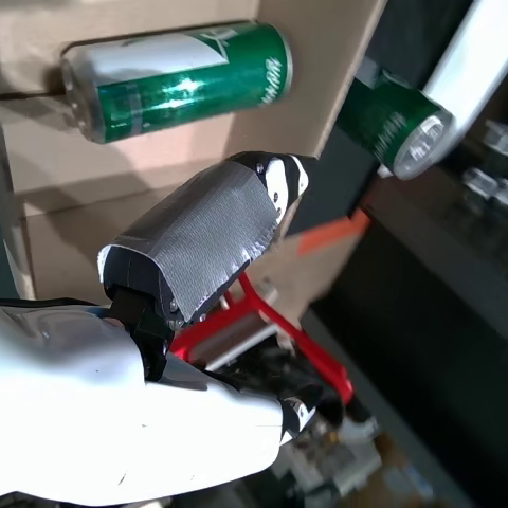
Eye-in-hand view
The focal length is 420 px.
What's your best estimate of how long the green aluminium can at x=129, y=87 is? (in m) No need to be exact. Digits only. 0.14
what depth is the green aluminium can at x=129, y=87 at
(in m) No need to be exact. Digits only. 0.21
